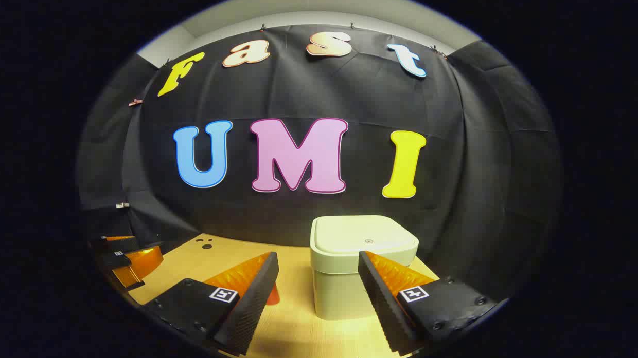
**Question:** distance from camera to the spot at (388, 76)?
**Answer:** 50.8 cm

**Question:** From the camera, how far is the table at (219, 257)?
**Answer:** 55.7 cm

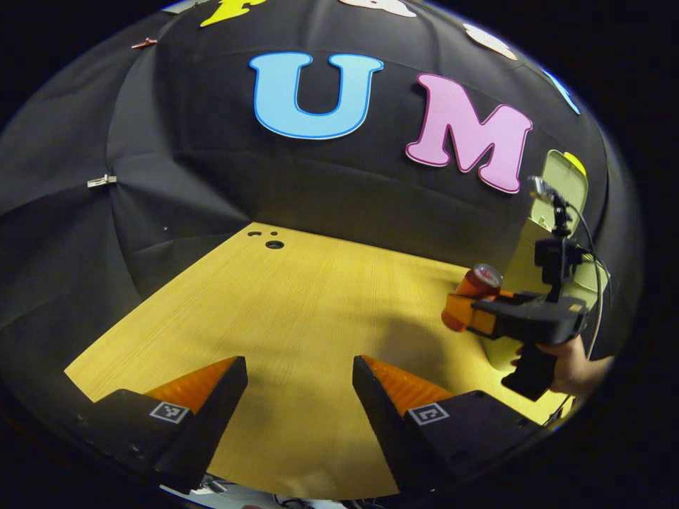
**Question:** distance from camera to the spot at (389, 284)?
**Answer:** 55.6 cm

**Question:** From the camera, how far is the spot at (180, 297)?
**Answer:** 35.1 cm

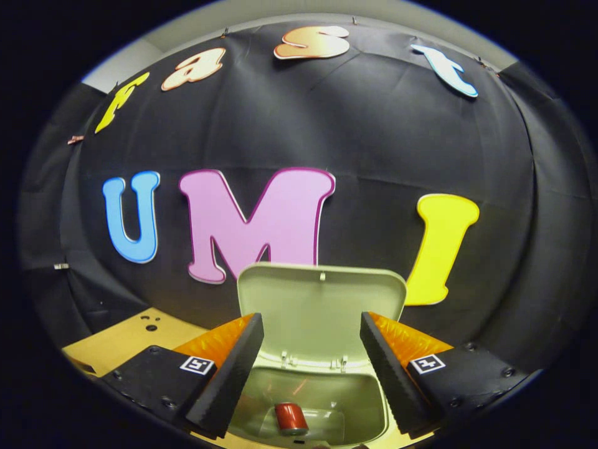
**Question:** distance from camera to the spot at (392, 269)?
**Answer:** 37.7 cm

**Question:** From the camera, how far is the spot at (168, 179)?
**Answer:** 41.9 cm

